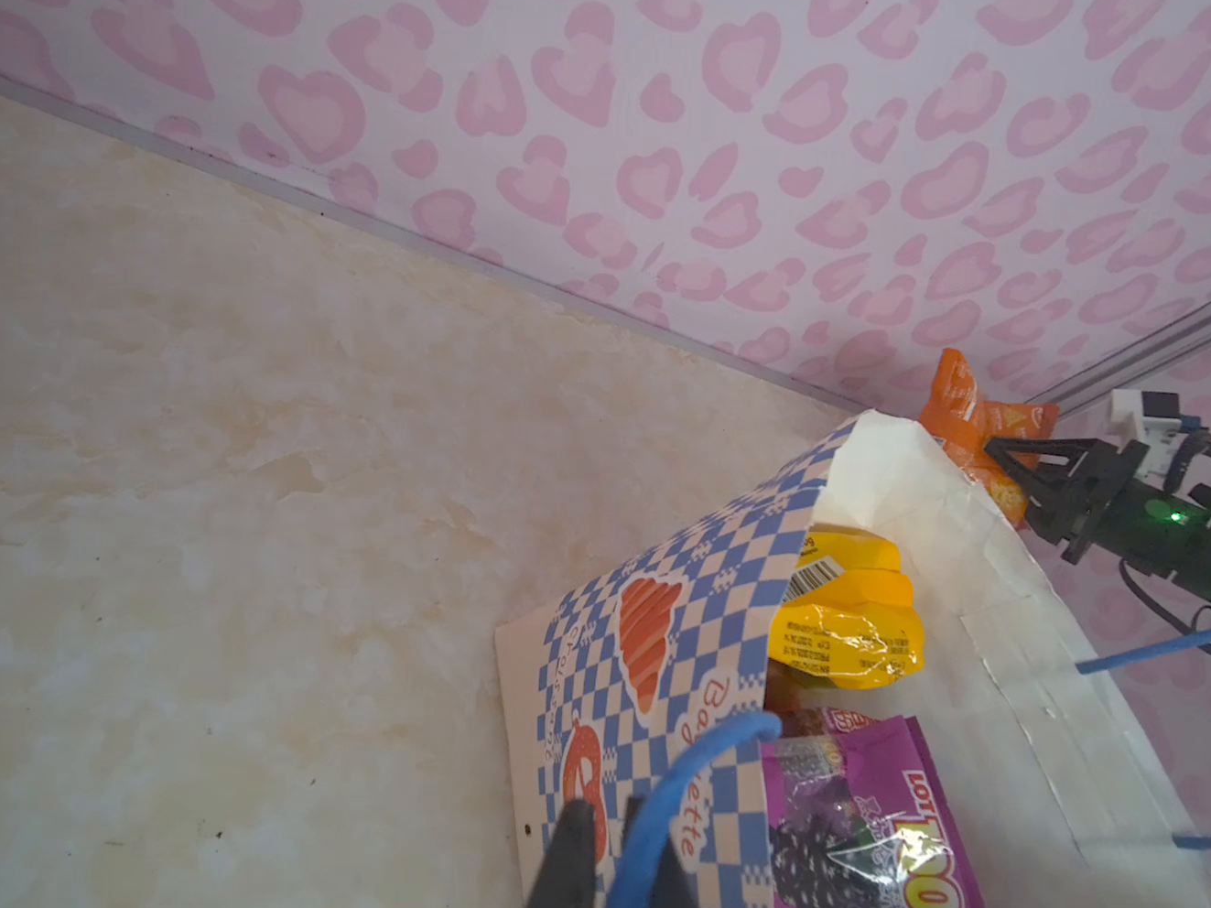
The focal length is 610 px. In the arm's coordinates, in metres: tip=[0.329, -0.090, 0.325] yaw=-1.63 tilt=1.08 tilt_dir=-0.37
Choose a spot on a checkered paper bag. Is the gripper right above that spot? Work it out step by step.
Checkered paper bag: at (637, 661)
Where the gripper would land: (309, 858)
Error right in the image ≈ 0.078 m
Error up in the image ≈ 0.061 m
Image right, in the arm's axes = (cos(yaw), sin(yaw)) = (cos(-1.63), sin(-1.63)) = (-0.059, -0.998)
Image up, in the arm's axes = (-sin(yaw), cos(yaw)) = (0.998, -0.059)
Move = error right × image right + error up × image up = 0.078 × (-0.059, -0.998) + 0.061 × (0.998, -0.059) = (0.056, -0.081) m
Goal = tip + move = (0.329, -0.090) + (0.056, -0.081) = (0.385, -0.171) m
Length of the move = √(0.056² + (-0.081)²) = 0.098 m
Lined up (within 0.02 m)? 0.098 ≥ 0.02, so no
